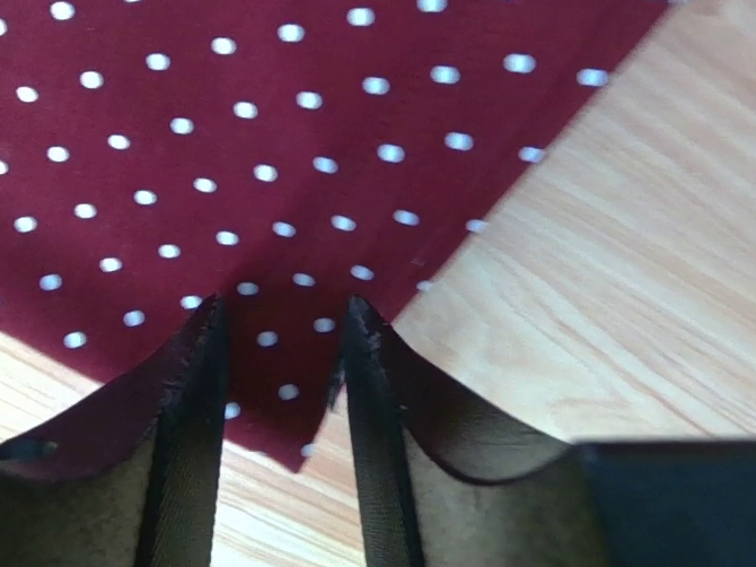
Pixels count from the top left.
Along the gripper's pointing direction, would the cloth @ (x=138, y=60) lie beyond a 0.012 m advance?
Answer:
Yes
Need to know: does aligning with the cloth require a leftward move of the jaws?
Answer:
Yes
